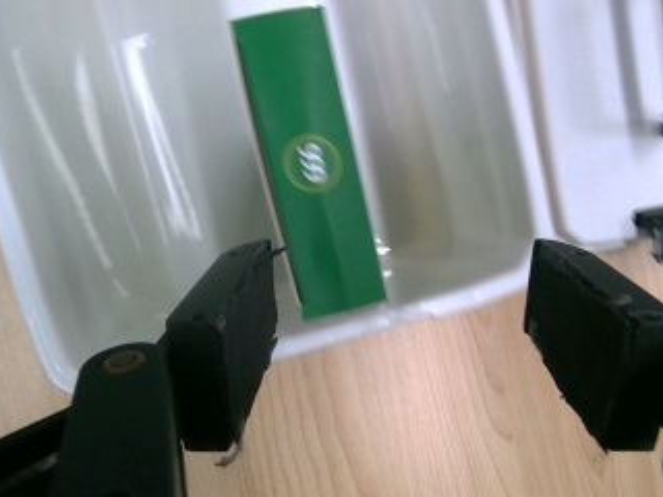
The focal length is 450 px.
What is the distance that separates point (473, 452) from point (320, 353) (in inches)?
4.90

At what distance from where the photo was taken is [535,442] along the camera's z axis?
297 millimetres

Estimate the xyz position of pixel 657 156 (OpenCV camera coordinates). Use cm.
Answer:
(20.7, -5.9, 26.8)

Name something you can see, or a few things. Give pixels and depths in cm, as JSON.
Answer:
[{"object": "lid", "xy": [630, 114], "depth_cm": 26.6}]

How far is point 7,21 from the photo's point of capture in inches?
10.02

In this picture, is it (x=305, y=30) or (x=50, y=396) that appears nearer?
(x=305, y=30)

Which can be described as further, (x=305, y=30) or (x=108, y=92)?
(x=108, y=92)

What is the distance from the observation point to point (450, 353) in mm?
289

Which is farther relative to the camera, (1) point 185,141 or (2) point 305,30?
(1) point 185,141

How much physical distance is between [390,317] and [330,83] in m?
0.08

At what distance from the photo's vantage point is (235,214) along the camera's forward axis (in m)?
0.27

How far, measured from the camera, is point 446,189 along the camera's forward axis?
271 millimetres

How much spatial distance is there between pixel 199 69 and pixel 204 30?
23 mm

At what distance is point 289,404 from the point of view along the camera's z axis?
28.0 centimetres

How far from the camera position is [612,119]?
265 millimetres

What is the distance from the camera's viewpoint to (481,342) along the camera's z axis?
29.1cm

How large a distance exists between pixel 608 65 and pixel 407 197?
0.15m

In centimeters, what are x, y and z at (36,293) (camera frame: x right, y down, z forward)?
(-9.0, 1.4, 14.5)
